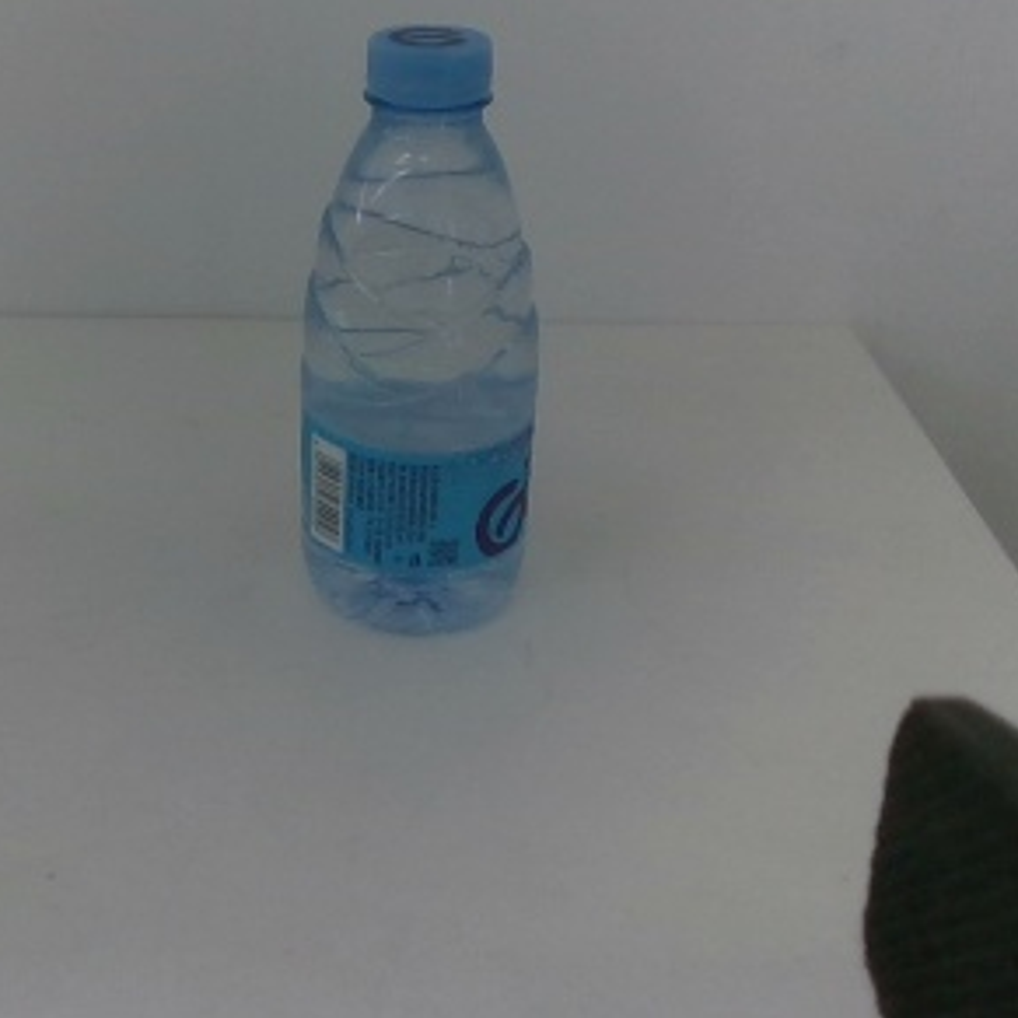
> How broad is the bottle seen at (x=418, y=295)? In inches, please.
Somewhere near 2.4 inches.
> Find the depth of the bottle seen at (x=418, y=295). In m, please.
About 0.406 metres from the camera.
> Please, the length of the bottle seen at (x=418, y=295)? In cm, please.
around 16.6 centimetres
